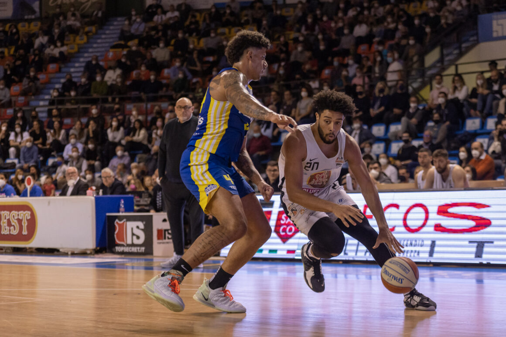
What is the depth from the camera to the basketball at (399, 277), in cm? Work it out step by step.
Edges: (380, 275), (418, 275)
Physical size across the view ≈ 26.5 cm
Size in pixels = 418 − 380 = 38 px
Focal length ≈ 600 px
Distance from the camera = focal length × physical size ÷ size in pixels = 600 × 26.5 ÷ 38 = 418.4 cm
